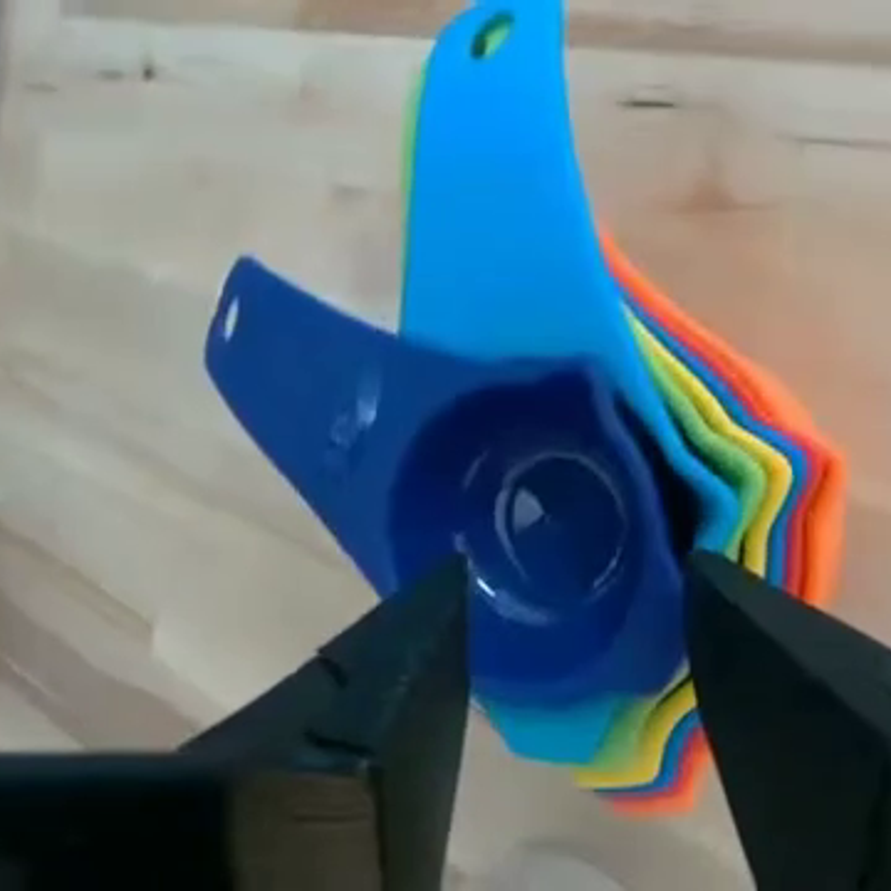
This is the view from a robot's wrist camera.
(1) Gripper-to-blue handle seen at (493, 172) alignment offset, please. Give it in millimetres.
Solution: left 14, up 51
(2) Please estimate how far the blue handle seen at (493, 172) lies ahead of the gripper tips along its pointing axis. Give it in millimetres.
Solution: 49
